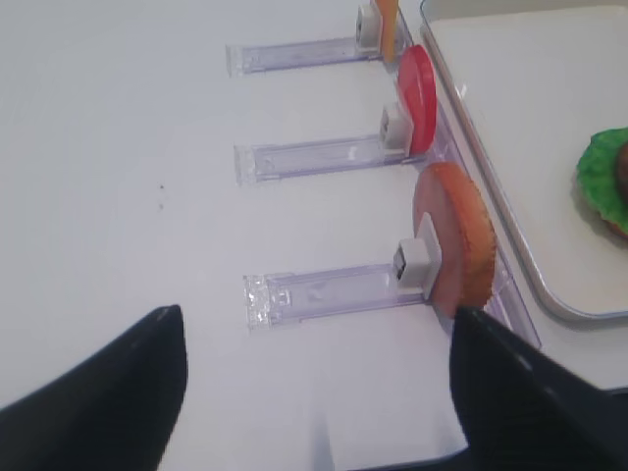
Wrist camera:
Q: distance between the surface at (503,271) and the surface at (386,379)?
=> 4.7 inches
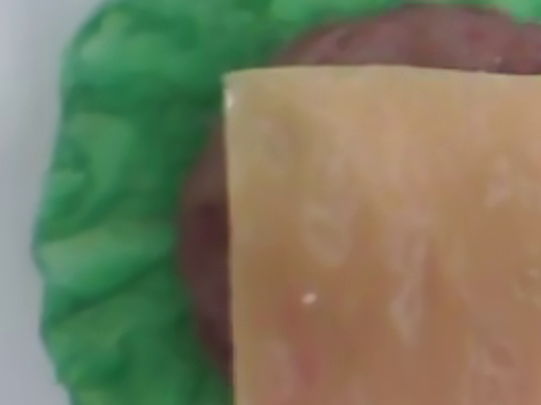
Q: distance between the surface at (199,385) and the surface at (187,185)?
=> 1.7 inches
